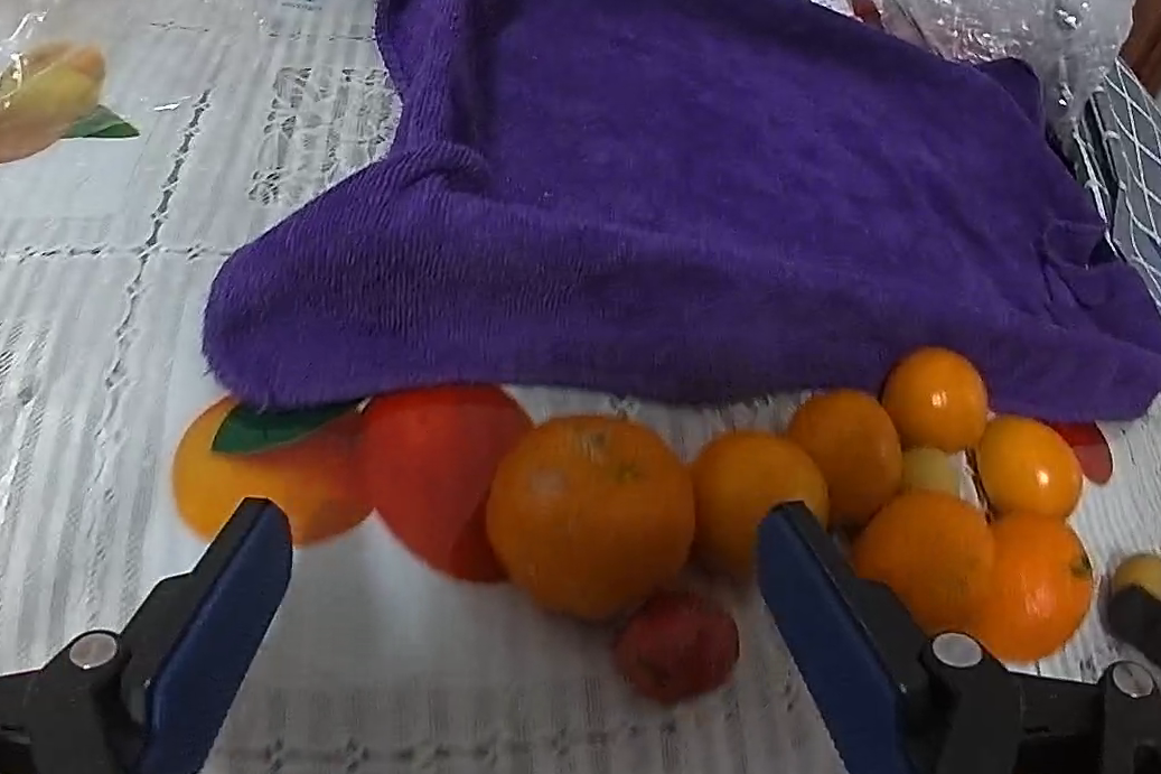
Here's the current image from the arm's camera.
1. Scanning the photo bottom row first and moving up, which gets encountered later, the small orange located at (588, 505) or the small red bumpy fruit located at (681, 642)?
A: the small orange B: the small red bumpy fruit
A
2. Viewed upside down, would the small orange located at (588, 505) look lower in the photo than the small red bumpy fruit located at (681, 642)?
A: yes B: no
A
